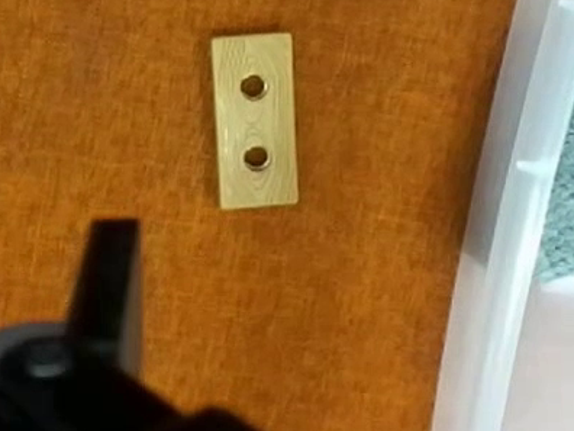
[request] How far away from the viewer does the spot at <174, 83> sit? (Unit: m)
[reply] 0.535
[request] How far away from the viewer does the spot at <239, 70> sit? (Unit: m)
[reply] 0.529
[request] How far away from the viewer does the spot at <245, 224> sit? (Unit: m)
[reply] 0.563
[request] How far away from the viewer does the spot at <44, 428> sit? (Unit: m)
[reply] 0.106
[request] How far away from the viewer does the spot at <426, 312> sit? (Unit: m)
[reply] 0.593
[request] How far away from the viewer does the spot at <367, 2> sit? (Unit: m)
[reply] 0.536
